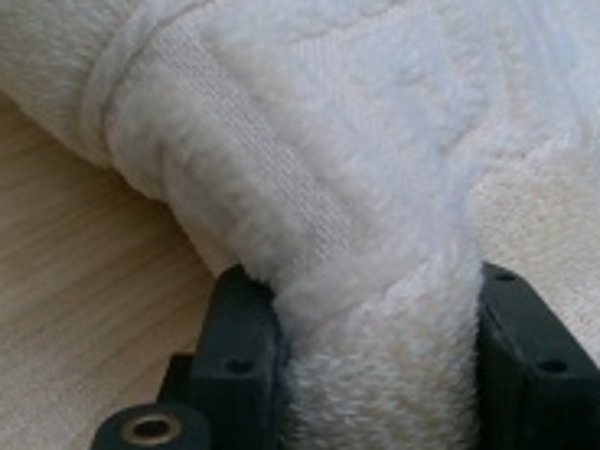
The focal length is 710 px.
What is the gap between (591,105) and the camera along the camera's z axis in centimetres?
14.7

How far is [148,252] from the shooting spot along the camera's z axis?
0.437 ft

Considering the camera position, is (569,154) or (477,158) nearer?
(477,158)

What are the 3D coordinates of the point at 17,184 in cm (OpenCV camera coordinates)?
(-5.2, -0.7, 13.1)

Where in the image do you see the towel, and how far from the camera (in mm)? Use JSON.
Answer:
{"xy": [516, 132], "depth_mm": 117}

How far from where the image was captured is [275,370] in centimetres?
8.0

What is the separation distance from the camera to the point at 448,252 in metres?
0.089

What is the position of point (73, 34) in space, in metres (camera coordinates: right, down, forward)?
(-0.028, -0.024, 0.090)

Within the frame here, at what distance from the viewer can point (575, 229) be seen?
0.419ft

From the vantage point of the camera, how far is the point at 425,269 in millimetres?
86

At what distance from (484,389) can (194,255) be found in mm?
68

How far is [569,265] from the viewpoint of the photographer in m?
0.124

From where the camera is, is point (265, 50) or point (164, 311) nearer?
point (265, 50)

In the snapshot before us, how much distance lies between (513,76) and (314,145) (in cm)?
5.1

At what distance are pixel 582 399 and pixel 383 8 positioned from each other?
0.058 meters

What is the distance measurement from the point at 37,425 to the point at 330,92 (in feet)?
0.226

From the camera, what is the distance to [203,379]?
7.3 cm

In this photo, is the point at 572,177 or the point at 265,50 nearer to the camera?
the point at 265,50
